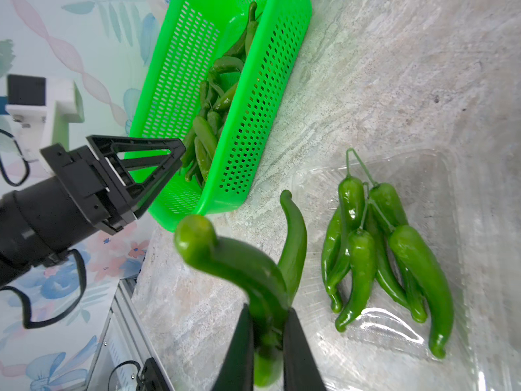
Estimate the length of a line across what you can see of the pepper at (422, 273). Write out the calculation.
True span ~ 8.7 cm
Opposite edges: (403, 225), (448, 339)
Apparent span = sqrt((448 - 403)**2 + (339 - 225)**2) = 123 px
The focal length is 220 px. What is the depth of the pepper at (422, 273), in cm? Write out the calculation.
Depth = focal length * true span / apparent span = 220 * 8.7 / 123 = 15.6 cm
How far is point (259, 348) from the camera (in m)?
0.085
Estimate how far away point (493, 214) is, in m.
0.173
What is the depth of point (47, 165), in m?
0.176
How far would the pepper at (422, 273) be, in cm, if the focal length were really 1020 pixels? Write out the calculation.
Depth = focal length * true span / apparent span = 1020 * 8.7 / 123 = 72.1 cm
